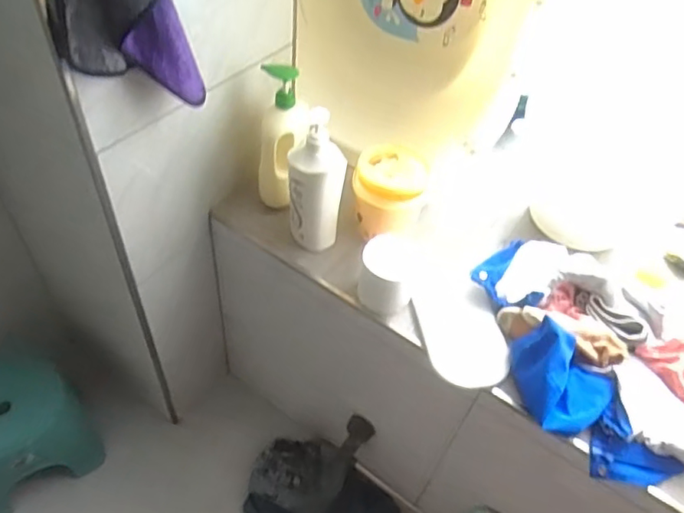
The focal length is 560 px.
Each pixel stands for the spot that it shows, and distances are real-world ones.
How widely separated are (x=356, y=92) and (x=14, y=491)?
1232mm

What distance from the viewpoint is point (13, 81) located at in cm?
108.6

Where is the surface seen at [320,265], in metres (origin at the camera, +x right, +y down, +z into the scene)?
(-0.039, 0.016, 1.032)

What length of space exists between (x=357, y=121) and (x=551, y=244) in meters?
0.524

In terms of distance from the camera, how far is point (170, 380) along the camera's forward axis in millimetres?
1384

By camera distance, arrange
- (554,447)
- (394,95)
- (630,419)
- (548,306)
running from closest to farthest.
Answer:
(630,419)
(548,306)
(554,447)
(394,95)

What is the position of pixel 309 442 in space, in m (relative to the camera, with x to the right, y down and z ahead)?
(-0.083, 0.480, 1.451)

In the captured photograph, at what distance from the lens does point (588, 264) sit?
1.018 meters

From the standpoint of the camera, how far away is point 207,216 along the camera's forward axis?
111.5 centimetres

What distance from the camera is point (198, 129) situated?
95.4 cm

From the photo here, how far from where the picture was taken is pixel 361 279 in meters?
0.989

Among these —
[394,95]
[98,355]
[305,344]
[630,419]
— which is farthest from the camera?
[98,355]

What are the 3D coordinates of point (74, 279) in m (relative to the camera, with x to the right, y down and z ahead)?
(-0.701, 0.059, 1.477)

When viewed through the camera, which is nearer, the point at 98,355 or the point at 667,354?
the point at 667,354

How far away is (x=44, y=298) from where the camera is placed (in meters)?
1.455

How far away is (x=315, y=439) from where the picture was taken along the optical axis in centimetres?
147.6

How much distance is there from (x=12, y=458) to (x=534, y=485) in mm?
1131

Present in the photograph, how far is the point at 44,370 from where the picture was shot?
131.5cm

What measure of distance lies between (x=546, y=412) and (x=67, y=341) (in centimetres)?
122.9

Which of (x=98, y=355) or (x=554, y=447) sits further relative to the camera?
(x=98, y=355)

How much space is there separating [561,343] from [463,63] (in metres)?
0.644

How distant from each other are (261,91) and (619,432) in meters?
0.807

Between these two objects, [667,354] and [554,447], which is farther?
[554,447]
